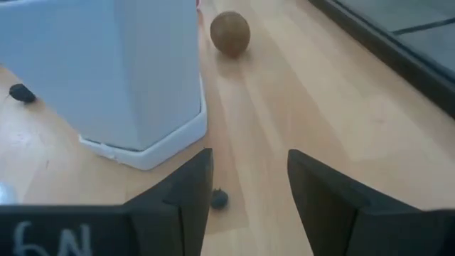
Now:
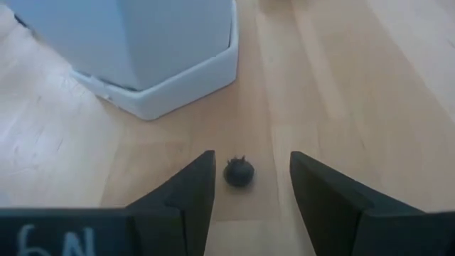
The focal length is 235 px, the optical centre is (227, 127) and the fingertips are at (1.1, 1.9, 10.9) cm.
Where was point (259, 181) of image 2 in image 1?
[232, 204]
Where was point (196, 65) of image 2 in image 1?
[179, 127]
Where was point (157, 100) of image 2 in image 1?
[153, 155]
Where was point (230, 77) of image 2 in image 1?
[203, 132]
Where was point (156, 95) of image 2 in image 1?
[152, 152]
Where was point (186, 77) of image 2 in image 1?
[173, 137]
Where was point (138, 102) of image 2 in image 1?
[140, 158]
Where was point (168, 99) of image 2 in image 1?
[161, 153]
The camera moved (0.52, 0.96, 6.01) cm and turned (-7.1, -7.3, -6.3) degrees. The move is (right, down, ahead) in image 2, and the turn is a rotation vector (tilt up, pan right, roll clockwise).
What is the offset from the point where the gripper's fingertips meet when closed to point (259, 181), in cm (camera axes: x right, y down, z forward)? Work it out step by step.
Match in image 1: (232, 204)
Lens distortion: small
With the camera's turn undone = (232, 204) rotated by (7.1, 7.3, 6.3) degrees = (255, 175)
Parallax in y = 175 - 181 = -6 px, too small to triangulate
Estimated depth: about 11.7 cm
Right of the camera = (x - centre x) * depth / focal length = (259 - 227) * 11.7 / 235 = 1.6 cm
Down from the camera = (y - centre y) * depth / focal length = (181 - 127) * 11.7 / 235 = 2.7 cm
Offset = (right, down, depth) - fingertips = (1.6, 2.7, 11.7) - (1.1, 1.9, 10.9) = (0.5, 0.8, 0.8) cm
Between the fingers? maybe
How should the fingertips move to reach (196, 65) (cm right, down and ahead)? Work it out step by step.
Match in image 1: (179, 127)
Lens distortion: small
With the camera's turn undone = (179, 127) rotated by (7.1, 7.3, 6.3) degrees = (211, 94)
Parallax in y = 94 - 65 = 29 px
Pixels from centre = 94 - 127 = -33 px
Depth = (focal length * move down - pixels from centre * move ahead) / parallax = (235 * 0.96 - (-33) * 6.01) / 29 = (225.6 - (-198.33)) / 29 = 423.93 / 29 = 14.6 cm
Right of the camera = (x - centre x) * depth / focal length = (196 - 227) * 14.6 / 235 = -1.9 cm
Down from the camera = (y - centre y) * depth / focal length = (65 - 127) * 14.6 / 235 = -3.9 cm
Offset = (right, down, depth) - fingertips = (-1.9, -3.9, 14.6) - (1.1, 1.9, 10.9) = (-3.0, -5.8, 3.7) cm
Between the fingers? no
